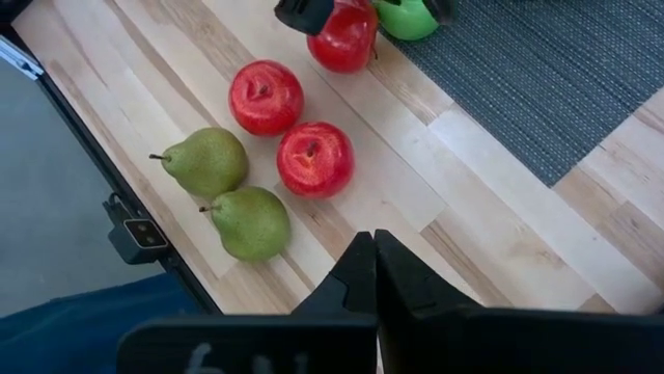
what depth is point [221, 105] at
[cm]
around 43.3 centimetres
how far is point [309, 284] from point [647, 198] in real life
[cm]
around 36.0 centimetres
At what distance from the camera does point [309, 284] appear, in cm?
around 38.4 centimetres
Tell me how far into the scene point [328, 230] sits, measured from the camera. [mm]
around 388 millimetres
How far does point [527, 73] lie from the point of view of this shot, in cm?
around 37.0 centimetres
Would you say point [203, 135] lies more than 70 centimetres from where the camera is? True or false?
false
